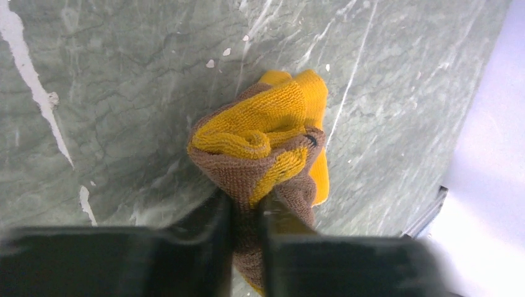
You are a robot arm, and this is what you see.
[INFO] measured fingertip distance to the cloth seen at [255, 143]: 41 mm
